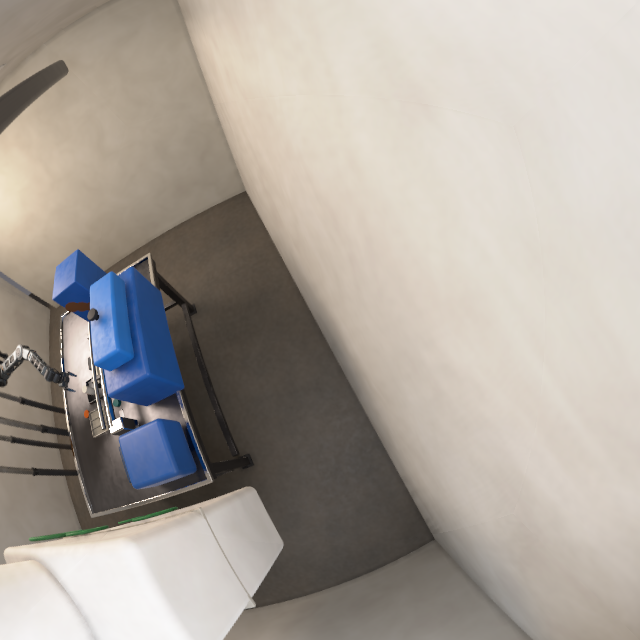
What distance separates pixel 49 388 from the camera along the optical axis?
2484 mm

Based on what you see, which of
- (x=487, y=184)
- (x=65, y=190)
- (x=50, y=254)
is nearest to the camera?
(x=487, y=184)

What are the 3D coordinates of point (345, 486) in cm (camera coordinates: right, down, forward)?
(20.1, 131.3, 199.2)

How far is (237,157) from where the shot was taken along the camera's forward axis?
7.789 ft

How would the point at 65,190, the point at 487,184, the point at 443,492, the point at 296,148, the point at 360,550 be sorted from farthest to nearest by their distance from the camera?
the point at 65,190 → the point at 360,550 → the point at 443,492 → the point at 296,148 → the point at 487,184

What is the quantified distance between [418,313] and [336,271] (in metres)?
0.497

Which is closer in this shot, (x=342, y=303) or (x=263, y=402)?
(x=342, y=303)

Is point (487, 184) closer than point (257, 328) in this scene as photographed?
Yes

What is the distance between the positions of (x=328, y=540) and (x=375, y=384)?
5.209ft

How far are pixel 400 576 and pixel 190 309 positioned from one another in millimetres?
2952

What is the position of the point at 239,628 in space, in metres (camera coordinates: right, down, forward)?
(-0.631, 2.418, 1.231)

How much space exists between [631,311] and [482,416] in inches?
13.90

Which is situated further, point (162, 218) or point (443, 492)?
point (162, 218)

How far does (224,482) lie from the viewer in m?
2.060

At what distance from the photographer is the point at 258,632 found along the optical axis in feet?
3.766

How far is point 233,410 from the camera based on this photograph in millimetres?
2301

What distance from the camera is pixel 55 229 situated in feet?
7.140

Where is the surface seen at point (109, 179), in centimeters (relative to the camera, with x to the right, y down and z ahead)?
(-222.2, -148.3, 219.3)

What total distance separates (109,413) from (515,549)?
195.9 cm

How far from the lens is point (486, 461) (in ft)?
1.516

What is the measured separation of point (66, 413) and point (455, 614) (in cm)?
280.7

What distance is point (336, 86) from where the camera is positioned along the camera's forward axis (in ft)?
1.135

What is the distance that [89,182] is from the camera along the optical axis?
6.773ft
